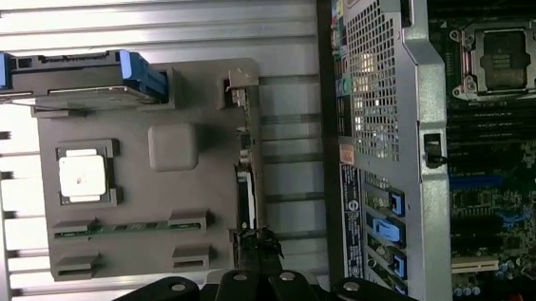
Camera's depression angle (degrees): 83
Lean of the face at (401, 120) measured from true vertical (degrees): 0
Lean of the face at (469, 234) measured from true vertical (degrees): 89
